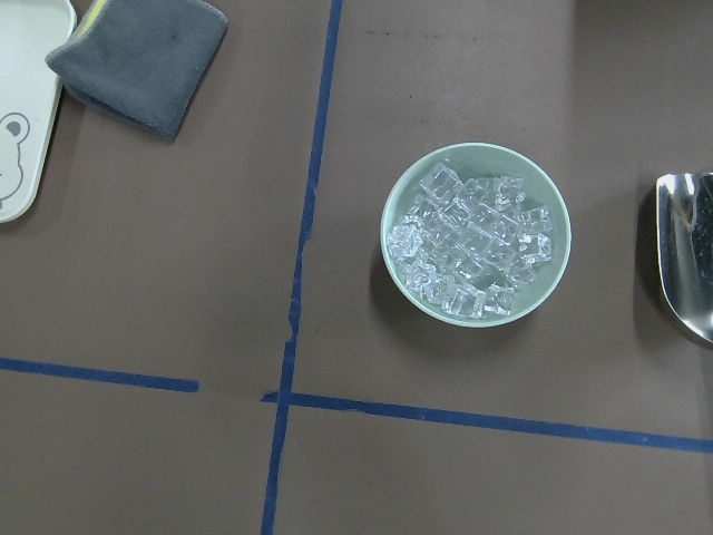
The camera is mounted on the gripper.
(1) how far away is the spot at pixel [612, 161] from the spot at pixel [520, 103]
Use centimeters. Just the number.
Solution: 9.0
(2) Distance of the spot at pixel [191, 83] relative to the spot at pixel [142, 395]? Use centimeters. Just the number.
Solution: 27.0
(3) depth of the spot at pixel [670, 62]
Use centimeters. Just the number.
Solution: 43.6
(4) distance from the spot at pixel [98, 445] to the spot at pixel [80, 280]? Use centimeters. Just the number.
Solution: 14.0
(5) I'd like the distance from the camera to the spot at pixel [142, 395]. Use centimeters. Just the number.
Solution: 42.8
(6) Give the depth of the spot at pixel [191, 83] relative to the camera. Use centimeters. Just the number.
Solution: 44.9
